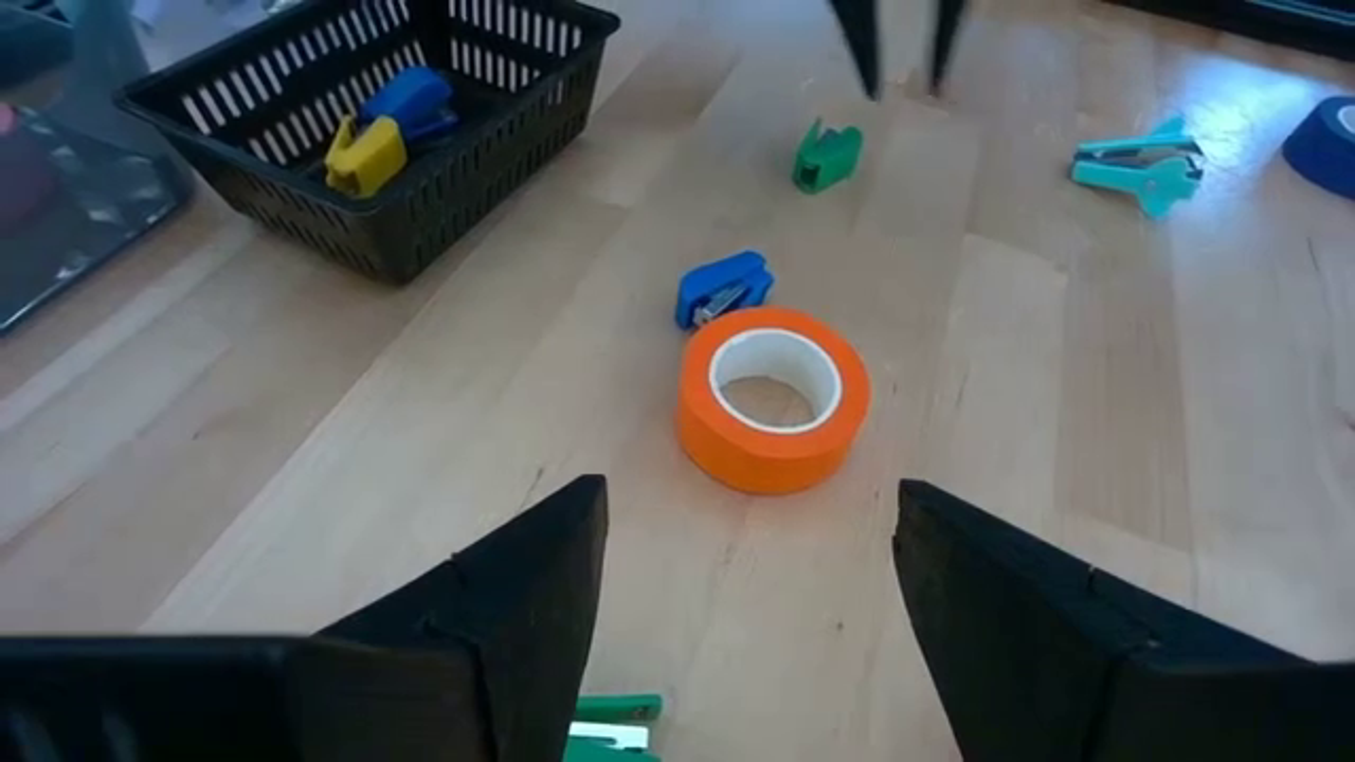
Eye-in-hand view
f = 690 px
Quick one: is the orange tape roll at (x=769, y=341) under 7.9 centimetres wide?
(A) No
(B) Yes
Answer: (B)
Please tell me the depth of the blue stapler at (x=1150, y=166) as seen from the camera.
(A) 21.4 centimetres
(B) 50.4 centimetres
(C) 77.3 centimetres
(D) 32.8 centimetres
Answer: (D)
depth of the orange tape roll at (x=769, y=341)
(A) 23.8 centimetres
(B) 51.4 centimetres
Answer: (A)
